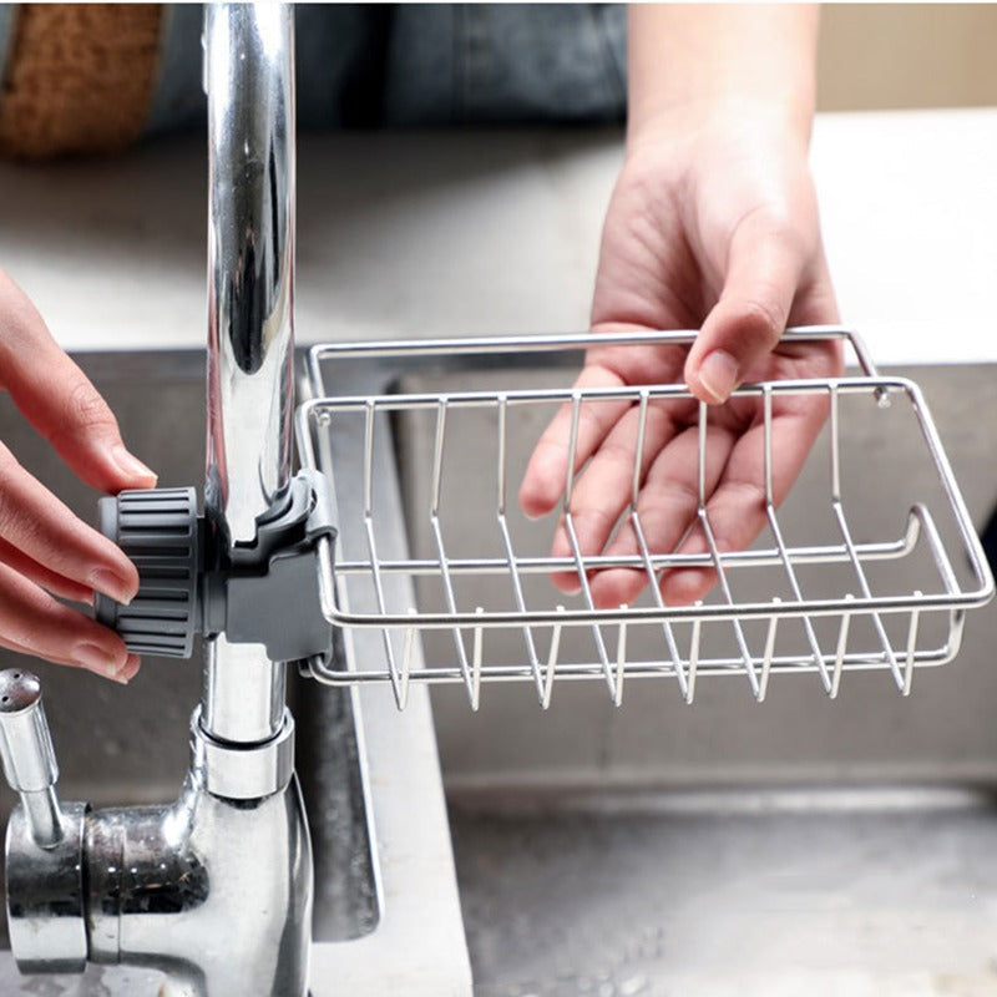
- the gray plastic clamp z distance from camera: 74 cm
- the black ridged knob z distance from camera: 73 cm
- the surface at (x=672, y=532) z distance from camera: 94 cm
